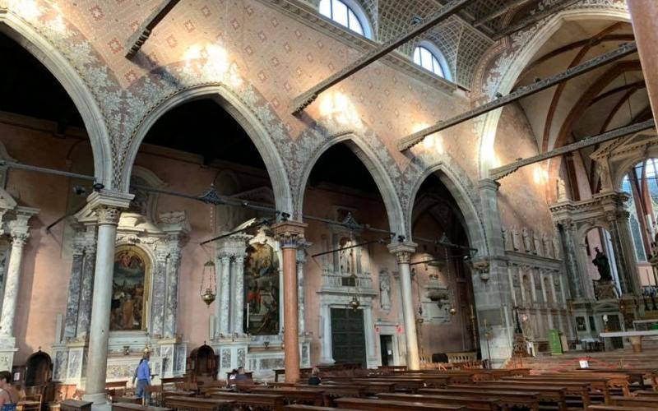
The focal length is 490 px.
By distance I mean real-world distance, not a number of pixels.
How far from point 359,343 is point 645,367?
978 centimetres

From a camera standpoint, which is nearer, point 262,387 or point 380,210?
point 262,387

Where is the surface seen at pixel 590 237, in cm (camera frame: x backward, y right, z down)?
(-3002, 1588, 198)

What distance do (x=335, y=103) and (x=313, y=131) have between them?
4.75 ft

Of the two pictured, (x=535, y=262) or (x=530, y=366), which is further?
(x=535, y=262)

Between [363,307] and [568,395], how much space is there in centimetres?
1231

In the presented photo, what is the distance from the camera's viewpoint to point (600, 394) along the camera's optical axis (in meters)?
8.46

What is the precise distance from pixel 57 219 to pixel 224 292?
5.46 m

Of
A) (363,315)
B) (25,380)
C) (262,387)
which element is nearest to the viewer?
(262,387)

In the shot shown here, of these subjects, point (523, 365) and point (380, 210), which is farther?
point (380, 210)

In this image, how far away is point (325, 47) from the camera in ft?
51.9

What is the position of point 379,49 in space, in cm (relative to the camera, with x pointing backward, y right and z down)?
(-1230, 126, -388)

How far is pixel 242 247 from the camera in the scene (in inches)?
675

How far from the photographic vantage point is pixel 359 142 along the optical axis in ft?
51.8

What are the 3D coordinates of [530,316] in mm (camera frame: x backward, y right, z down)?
(-20672, 8420, 4666)

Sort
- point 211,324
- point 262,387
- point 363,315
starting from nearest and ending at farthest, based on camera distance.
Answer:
point 262,387 → point 211,324 → point 363,315

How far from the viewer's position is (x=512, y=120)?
24.4m

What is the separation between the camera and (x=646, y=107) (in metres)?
26.8

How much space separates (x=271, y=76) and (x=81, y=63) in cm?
511

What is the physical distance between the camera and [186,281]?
639 inches

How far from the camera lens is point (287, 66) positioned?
14484 mm

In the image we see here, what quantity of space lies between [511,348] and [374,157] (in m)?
9.10

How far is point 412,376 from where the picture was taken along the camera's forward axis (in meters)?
11.4
